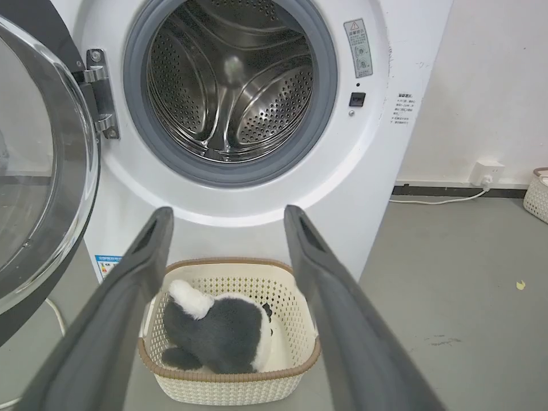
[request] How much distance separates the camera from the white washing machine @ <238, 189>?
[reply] 530 mm
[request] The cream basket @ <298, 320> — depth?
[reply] 542 mm
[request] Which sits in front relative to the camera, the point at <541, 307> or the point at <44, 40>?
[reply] The point at <44, 40>
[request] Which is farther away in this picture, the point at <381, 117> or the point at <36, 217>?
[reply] The point at <381, 117>
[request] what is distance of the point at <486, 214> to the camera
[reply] 1130 mm
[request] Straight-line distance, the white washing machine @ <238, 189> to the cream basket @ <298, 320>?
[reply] 274 mm
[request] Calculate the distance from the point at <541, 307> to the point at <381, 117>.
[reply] 725 mm
